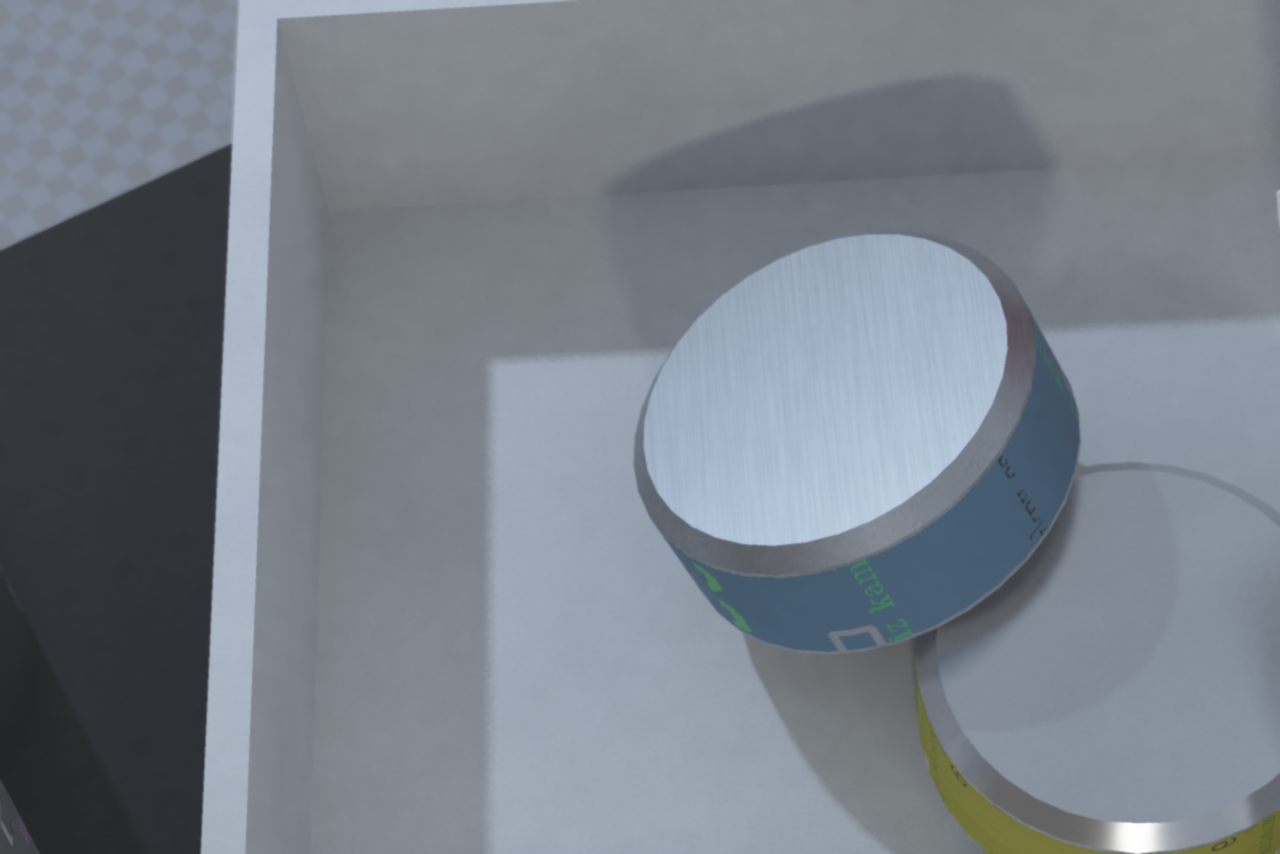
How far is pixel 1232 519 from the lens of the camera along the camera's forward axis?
0.76m

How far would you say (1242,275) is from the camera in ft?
2.71

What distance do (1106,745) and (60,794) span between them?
0.22 meters

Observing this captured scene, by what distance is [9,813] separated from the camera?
653mm

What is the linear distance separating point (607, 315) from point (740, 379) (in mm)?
77

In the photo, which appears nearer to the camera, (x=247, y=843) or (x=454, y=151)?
(x=247, y=843)

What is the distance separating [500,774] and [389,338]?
108 mm

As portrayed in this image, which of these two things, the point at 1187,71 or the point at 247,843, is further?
the point at 1187,71

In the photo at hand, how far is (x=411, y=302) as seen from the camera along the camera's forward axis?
840 millimetres

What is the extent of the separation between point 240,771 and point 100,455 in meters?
0.14

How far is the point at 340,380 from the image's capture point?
83.1cm

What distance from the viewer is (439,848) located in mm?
774

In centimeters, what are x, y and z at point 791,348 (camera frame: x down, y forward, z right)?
(-1.6, 76.4, 3.0)

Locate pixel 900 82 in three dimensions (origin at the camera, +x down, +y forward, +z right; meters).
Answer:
(-0.073, 0.815, 0.055)

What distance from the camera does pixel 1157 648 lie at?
2.444 ft

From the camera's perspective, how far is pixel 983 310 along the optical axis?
0.75 meters

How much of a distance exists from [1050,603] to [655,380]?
0.302 feet

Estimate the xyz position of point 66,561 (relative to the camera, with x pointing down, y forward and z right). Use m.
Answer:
(0.029, 0.818, -0.122)

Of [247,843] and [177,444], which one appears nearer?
[247,843]

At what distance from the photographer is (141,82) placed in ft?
5.43
